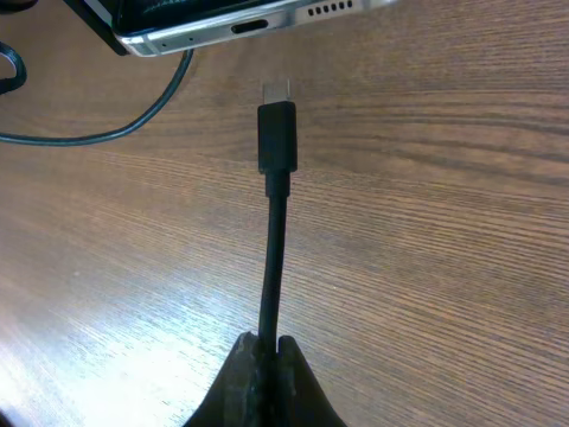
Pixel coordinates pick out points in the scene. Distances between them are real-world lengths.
(1) Could you work out the distance between the spot at (564, 370) and the spot at (250, 327)?
Solution: roughly 6.2 in
(2) Depth-wise, which is further back, the spot at (11, 123) or the spot at (114, 269)?
Solution: The more distant is the spot at (11, 123).
(3) Which of these is closer to the viewer: the spot at (250, 327) or the spot at (564, 370)?
Solution: The spot at (564, 370) is the nearer one.
(4) Along the viewing direction, how far away is the spot at (506, 159)?
Solution: It's about 6.9 in away.
